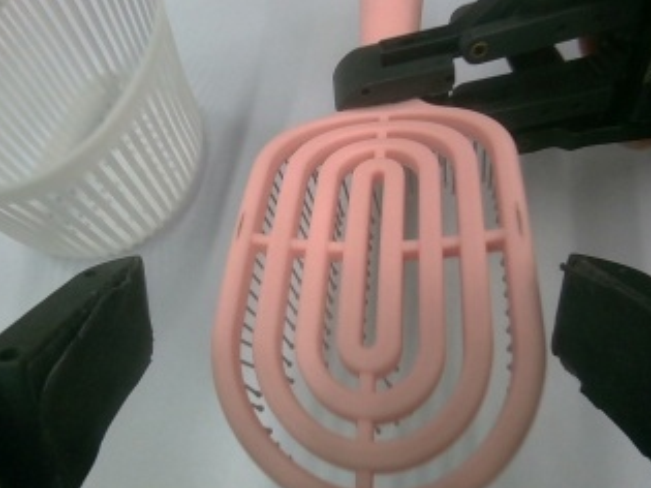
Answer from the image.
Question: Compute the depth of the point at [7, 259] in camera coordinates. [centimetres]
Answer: 23.9 centimeters.

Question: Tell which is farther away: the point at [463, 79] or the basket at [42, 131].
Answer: The point at [463, 79].

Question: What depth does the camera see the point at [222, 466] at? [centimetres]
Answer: 20.5 centimeters.

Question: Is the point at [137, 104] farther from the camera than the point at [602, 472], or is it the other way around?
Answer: The point at [602, 472].

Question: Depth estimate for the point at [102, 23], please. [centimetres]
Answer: 24.0 centimeters.

